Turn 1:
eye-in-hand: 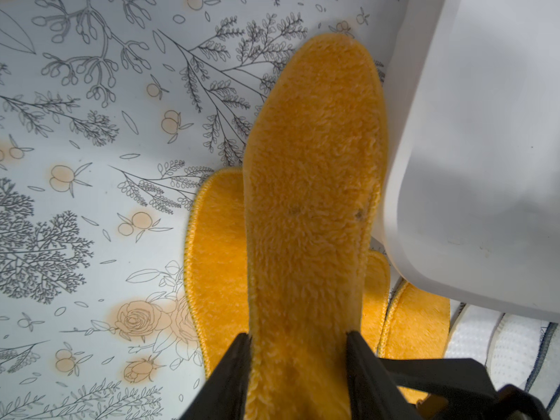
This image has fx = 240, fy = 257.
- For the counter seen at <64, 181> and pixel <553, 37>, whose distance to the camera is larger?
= pixel <553, 37>
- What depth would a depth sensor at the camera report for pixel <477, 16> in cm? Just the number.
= 17.1
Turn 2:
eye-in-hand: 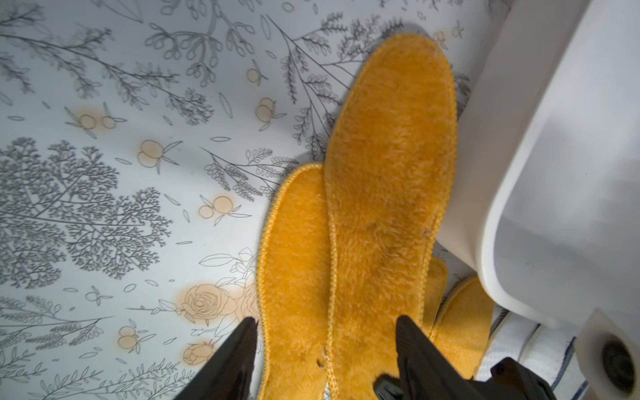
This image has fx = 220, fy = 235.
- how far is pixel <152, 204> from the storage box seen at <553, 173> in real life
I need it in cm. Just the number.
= 32.9
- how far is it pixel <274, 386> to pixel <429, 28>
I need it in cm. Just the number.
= 27.0
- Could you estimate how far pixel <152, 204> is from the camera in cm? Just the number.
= 13.5
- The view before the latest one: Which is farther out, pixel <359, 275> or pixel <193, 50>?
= pixel <193, 50>
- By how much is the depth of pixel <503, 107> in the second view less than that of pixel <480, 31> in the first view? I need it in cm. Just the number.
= 4.5
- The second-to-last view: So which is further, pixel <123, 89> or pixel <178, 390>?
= pixel <178, 390>
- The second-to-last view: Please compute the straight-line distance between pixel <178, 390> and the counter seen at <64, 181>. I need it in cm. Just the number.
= 16.1
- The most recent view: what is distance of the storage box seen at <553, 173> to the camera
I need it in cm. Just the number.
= 21.1
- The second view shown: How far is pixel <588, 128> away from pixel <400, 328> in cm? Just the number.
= 27.5
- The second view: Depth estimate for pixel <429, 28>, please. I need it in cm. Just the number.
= 15.5
